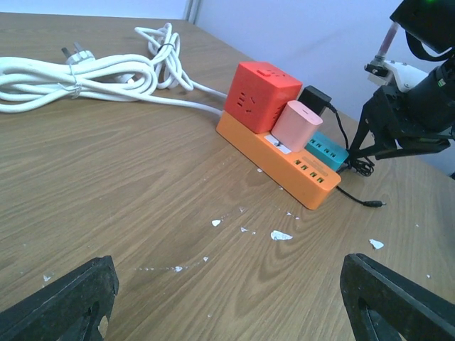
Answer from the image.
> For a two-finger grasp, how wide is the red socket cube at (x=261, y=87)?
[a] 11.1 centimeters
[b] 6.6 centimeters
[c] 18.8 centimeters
b
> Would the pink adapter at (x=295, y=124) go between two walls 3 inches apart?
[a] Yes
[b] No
a
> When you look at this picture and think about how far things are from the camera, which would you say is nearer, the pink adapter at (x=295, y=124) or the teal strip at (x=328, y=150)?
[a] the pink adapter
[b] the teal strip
a
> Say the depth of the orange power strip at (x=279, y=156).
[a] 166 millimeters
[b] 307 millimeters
b
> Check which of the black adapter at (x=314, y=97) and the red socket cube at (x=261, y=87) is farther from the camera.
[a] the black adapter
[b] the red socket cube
a
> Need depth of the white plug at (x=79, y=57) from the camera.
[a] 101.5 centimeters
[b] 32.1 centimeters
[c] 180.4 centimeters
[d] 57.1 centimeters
b
